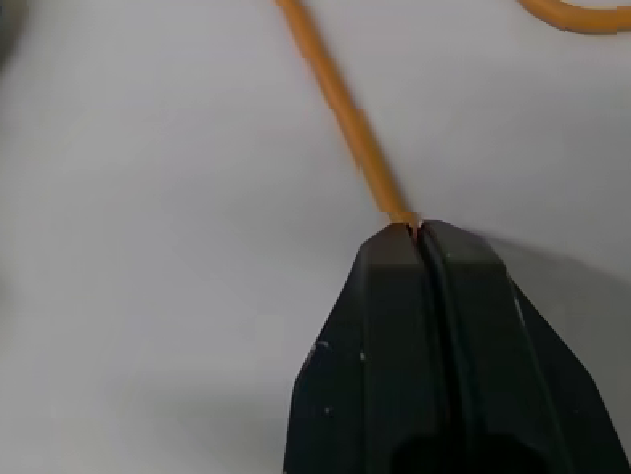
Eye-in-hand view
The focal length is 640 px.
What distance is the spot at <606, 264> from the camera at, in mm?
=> around 95 mm
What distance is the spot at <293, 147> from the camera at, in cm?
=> around 10.4 cm
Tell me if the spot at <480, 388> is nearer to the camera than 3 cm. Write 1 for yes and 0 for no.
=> 0
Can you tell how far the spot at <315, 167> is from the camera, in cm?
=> around 10.4 cm
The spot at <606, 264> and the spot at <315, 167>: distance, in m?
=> around 0.048 m
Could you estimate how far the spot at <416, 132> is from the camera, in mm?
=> around 102 mm
